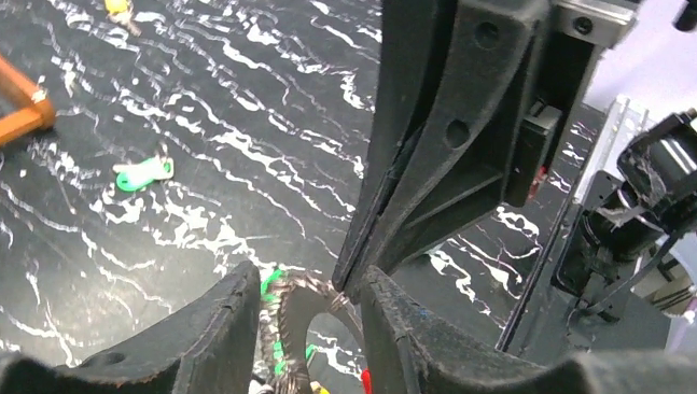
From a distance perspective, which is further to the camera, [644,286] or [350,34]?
[350,34]

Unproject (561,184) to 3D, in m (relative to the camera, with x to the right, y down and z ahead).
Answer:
(0.247, -0.014, 0.558)

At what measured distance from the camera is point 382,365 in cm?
9.7

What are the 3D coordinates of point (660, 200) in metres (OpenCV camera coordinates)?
(0.266, 0.004, 0.414)

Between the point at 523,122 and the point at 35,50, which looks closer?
the point at 523,122

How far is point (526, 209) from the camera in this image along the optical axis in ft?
1.693

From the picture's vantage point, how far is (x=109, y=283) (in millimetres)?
345

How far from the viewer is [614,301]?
17.82 inches

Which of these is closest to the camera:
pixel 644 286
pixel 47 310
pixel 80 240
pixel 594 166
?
pixel 47 310

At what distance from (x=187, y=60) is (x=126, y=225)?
23.3 centimetres

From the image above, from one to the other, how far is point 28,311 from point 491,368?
0.360 meters

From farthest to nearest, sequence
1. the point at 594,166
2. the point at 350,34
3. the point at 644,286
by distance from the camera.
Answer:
1. the point at 350,34
2. the point at 594,166
3. the point at 644,286

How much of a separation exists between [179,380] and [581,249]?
501 millimetres

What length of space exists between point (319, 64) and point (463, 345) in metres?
0.542

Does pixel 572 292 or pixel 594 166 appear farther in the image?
pixel 594 166

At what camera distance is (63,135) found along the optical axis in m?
0.420

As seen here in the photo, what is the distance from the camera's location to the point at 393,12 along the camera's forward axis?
0.154 m

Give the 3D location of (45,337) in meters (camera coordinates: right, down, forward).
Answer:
(-0.214, 0.099, 0.309)

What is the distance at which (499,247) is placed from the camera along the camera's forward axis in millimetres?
473

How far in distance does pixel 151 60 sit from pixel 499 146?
45.3cm

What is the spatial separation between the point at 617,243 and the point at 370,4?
0.466m

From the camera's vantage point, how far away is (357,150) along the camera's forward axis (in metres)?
0.506

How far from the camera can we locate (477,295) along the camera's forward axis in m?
0.429
